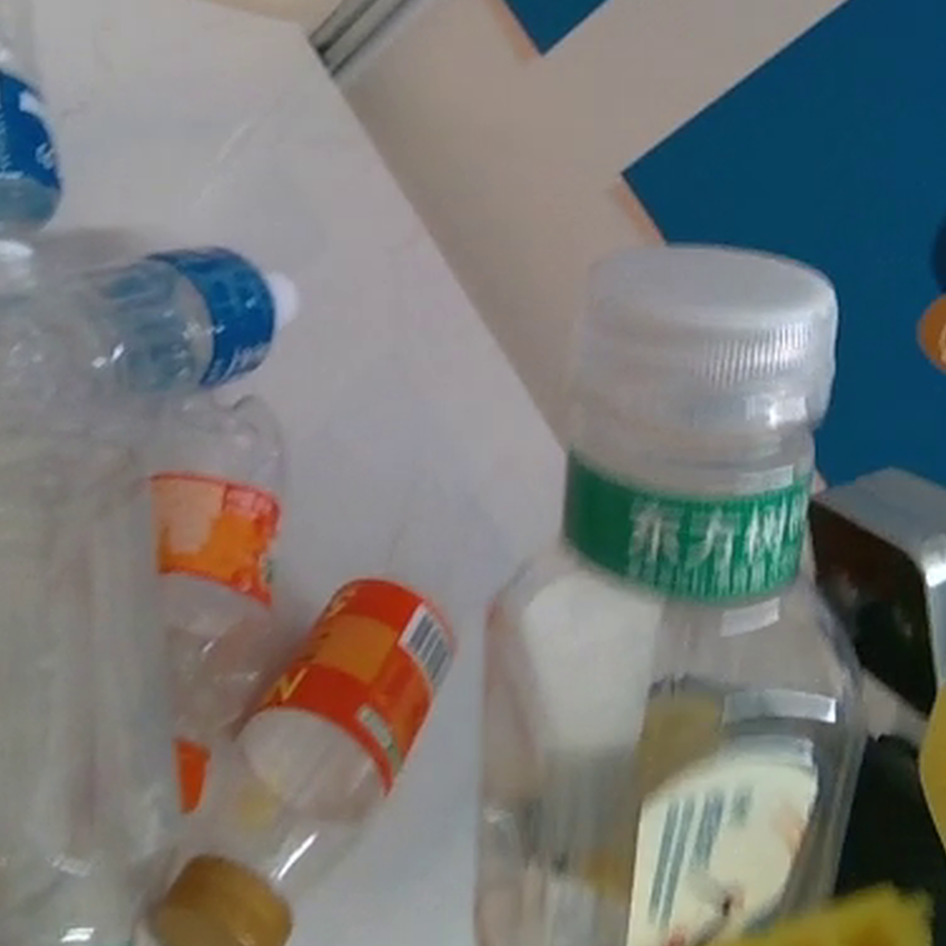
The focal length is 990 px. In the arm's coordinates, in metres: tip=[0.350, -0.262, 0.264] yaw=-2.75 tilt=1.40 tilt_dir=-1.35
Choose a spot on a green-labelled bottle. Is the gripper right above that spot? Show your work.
Green-labelled bottle: at (690, 587)
Where the gripper would land: below the image
Error right in the image ~ 0.057 m
Error up in the image ~ 0.047 m
Image right, in the arm's axes = (cos(yaw), sin(yaw)) = (cos(-2.75), sin(-2.75)) = (-0.924, -0.382)
Image up, in the arm's axes = (-sin(yaw), cos(yaw)) = (0.382, -0.924)
Move = error right * image right + error up * image up = 0.057 * (-0.924, -0.382) + 0.047 * (0.382, -0.924) = (-0.035, -0.065) m
Target = tip + move = (0.350, -0.262) + (-0.035, -0.065) = (0.315, -0.327) m
Length of the move = sqrt((-0.035)**2 + (-0.065)**2) = 0.074 m
Lined up (within 0.02 m)? 0.074 >= 0.02, so no
